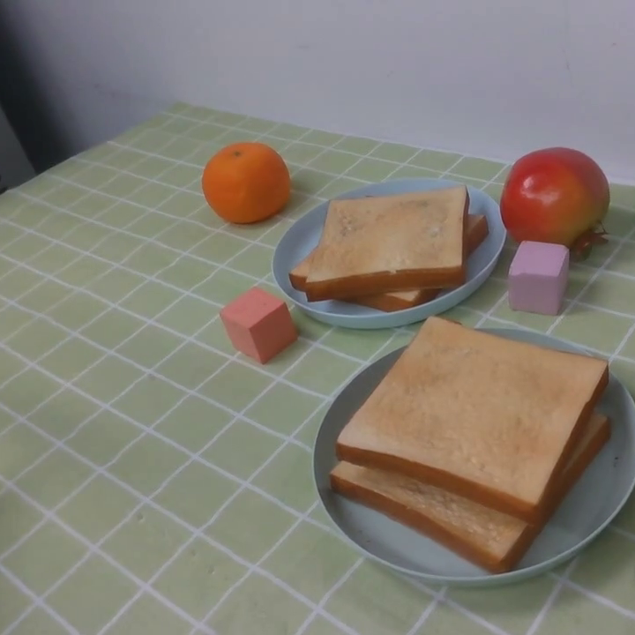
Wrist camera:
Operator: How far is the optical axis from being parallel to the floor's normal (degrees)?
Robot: 53°
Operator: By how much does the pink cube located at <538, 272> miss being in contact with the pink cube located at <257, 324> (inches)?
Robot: 6.0in
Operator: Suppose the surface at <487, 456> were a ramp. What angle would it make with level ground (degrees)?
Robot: 3°
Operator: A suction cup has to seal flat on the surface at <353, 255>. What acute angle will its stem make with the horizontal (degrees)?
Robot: 89°
